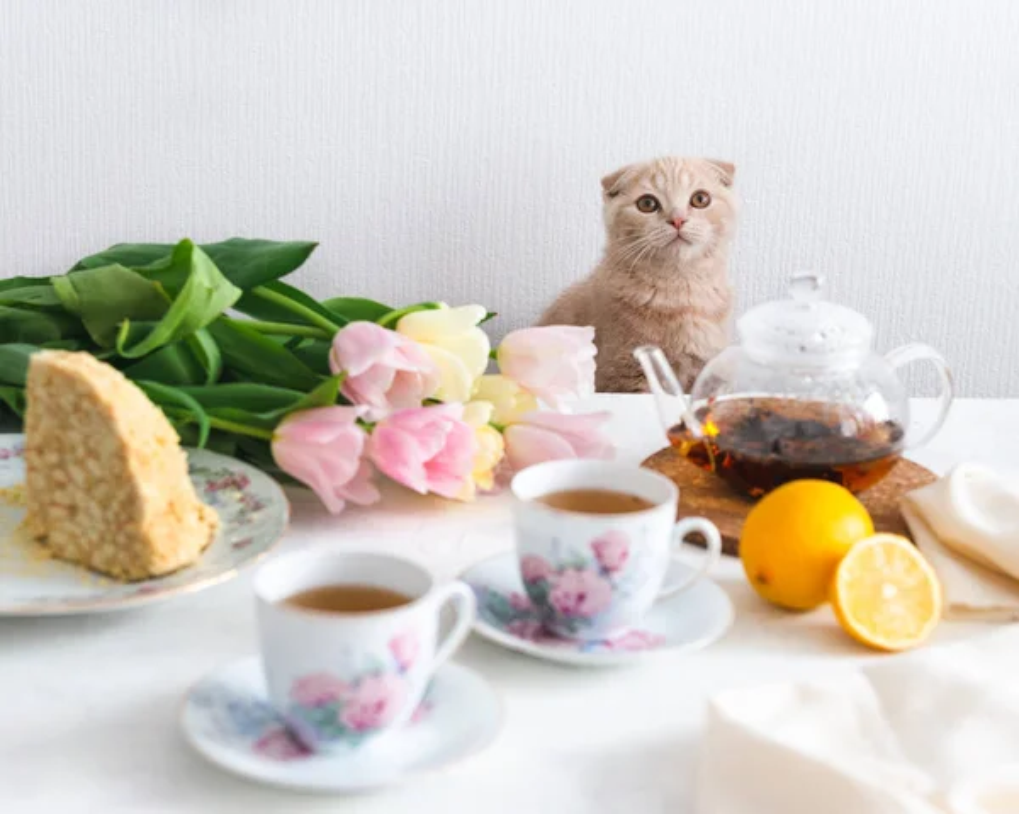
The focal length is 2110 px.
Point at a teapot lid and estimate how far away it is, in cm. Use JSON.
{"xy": [805, 328], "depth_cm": 123.9}
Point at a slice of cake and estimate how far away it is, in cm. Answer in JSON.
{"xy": [107, 473], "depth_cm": 110.6}
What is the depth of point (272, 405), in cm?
125.5
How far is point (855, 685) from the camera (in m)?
1.003
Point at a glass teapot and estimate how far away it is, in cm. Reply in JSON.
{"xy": [797, 396], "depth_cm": 125.9}
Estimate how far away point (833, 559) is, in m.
1.120
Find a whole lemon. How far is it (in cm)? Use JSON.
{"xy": [800, 541], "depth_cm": 111.9}
